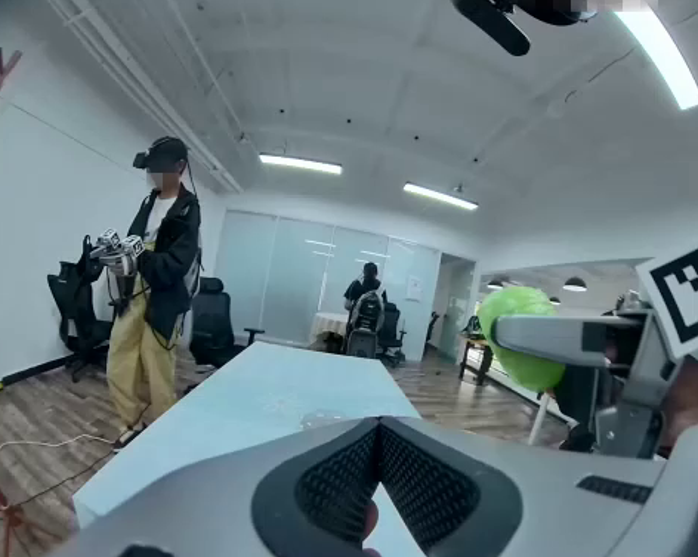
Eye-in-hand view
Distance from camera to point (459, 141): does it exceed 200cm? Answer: yes
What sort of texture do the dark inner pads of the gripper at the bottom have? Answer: They have a black, textured surface with a repeating grid-like pattern.
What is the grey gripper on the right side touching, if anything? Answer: It appears to be touching a rounded, bright green object that looks like a balloon.
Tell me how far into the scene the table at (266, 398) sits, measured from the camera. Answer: 67cm
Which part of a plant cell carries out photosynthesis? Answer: The chloroplast
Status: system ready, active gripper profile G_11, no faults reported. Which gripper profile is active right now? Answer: The active gripper profile is G_11.
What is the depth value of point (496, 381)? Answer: 322cm
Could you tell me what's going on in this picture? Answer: A gripper's view of an office-like room shows a long pale table, a standing person wearing a headset and holding devices, another person near frosted glass panels, and a second gripper beside a bright green object.
